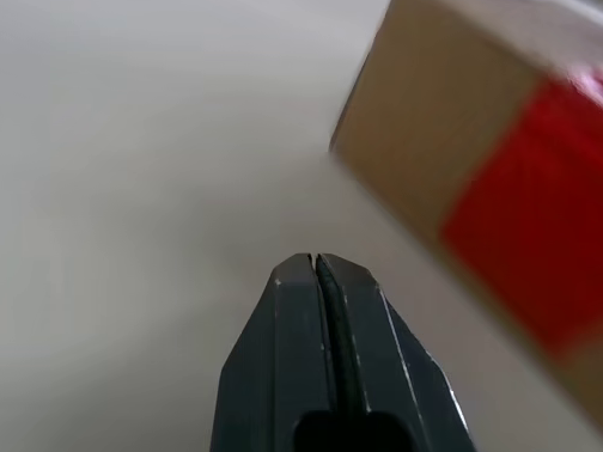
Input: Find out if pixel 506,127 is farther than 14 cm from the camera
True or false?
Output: False
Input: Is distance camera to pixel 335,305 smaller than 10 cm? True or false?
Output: True
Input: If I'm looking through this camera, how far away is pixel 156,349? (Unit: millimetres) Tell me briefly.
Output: Pixel 156,349 has a depth from the camera of 87 mm.
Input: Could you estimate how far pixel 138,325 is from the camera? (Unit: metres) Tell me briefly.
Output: Pixel 138,325 has a depth from the camera of 0.090 m.
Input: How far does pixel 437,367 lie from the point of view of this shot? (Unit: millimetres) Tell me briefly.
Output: The distance from the camera to pixel 437,367 is 63 mm.
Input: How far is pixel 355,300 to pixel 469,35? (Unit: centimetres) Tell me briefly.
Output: The 3D distance between pixel 355,300 and pixel 469,35 comes to 7.7 cm.
